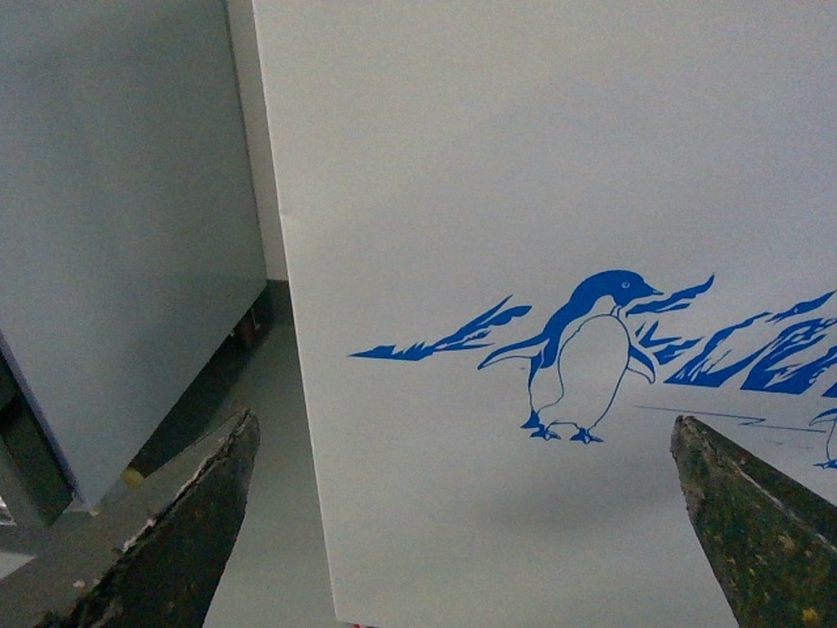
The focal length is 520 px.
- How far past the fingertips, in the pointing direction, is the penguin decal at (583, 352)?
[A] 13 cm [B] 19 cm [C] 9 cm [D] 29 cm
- B
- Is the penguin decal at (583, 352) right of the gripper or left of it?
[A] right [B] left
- A
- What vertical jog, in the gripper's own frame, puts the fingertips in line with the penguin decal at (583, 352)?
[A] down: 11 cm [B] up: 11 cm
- A
